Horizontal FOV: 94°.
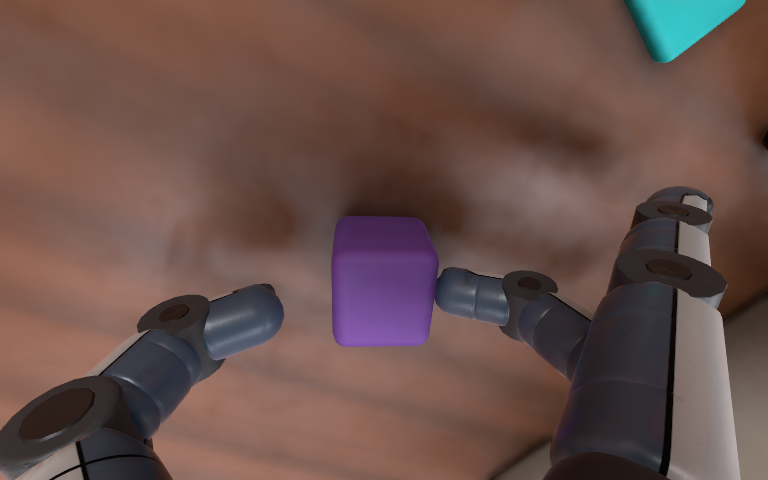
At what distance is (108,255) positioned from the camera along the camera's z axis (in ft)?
0.444

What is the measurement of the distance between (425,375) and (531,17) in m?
0.154

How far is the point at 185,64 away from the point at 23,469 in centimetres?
10.5

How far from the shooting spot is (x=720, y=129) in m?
0.131

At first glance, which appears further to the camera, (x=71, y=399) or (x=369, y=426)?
(x=369, y=426)

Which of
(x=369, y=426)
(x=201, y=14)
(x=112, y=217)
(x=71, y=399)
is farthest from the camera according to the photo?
(x=369, y=426)

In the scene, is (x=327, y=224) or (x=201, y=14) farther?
(x=327, y=224)

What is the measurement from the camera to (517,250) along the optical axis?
5.83 inches

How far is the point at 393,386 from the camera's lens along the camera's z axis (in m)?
0.179

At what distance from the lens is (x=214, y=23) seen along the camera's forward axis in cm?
10.5

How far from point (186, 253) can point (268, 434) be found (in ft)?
0.365

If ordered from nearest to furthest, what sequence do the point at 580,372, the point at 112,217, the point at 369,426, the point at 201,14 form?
the point at 580,372, the point at 201,14, the point at 112,217, the point at 369,426

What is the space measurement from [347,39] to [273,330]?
0.093 metres

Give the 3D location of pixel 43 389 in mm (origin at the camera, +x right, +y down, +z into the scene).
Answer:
(-155, 68, 163)

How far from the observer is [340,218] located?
13.6 cm

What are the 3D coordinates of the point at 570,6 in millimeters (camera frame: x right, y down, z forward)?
(57, -71, 109)

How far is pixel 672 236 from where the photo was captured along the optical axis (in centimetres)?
8.1

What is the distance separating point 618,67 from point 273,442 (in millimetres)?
227

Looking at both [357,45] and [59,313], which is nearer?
[357,45]

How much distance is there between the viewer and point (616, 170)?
13.5 centimetres

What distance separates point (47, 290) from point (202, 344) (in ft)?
0.289

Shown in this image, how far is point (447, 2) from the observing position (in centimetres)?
10.7

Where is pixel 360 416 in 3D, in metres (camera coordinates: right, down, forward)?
(-0.012, 0.093, 0.188)
